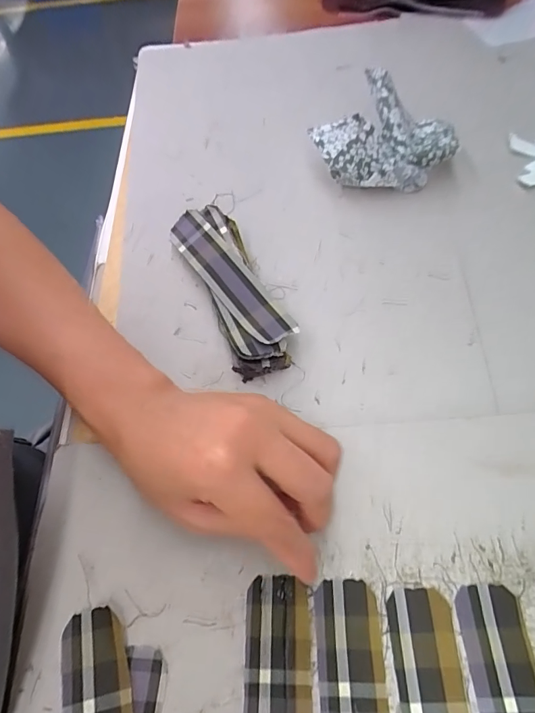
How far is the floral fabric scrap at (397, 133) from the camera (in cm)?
37.3
